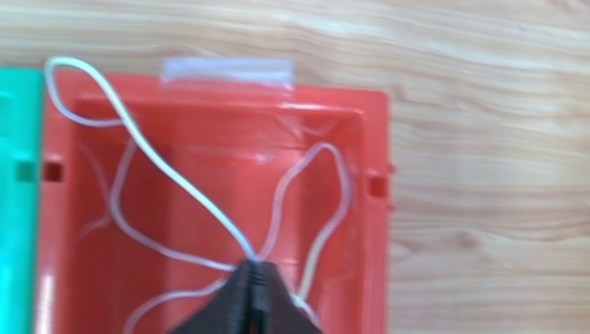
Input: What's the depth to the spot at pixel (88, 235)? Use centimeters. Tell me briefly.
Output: Roughly 19.4 centimeters.
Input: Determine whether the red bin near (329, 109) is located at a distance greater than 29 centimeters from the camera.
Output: No
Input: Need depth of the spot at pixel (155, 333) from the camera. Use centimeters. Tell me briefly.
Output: Depth: 24.2 centimeters.
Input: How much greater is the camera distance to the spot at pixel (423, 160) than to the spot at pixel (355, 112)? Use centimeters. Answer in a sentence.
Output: It's 8.3 centimeters deeper.
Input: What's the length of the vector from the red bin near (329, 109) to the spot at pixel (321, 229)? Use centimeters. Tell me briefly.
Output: Close to 7.4 centimeters.
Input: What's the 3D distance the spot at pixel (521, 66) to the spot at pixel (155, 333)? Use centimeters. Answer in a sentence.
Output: It's about 23.1 centimeters.
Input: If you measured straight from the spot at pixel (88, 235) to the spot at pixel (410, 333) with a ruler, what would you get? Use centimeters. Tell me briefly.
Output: Roughly 16.2 centimeters.
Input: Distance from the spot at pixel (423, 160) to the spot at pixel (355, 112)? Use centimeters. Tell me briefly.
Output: Roughly 9.6 centimeters in a straight line.
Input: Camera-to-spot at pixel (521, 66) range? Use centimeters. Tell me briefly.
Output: Around 28.6 centimeters.
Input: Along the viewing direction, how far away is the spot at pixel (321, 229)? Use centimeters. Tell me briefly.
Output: 24.4 centimeters.
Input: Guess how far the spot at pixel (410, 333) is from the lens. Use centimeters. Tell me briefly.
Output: 26.2 centimeters, roughly.
